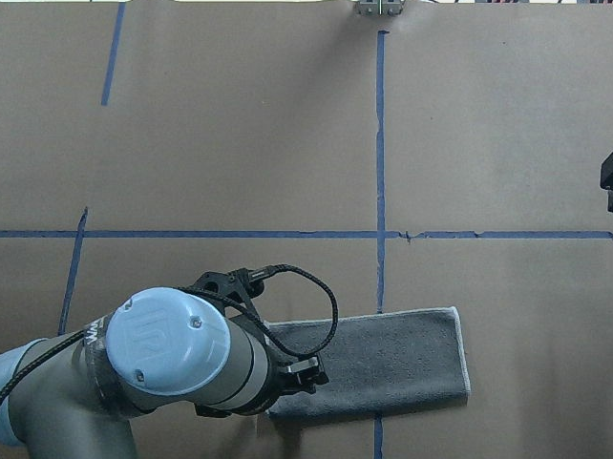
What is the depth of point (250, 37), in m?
1.019
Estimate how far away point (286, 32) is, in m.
1.022
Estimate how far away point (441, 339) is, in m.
0.840
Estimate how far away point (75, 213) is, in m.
0.900
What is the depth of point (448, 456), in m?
0.792
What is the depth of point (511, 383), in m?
0.826
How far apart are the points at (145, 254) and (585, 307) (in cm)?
58.3
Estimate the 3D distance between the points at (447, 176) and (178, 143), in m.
0.382
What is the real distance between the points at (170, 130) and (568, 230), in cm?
57.4
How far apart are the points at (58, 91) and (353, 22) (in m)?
0.448
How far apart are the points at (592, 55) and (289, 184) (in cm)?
49.5
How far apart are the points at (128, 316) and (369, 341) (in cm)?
39.0
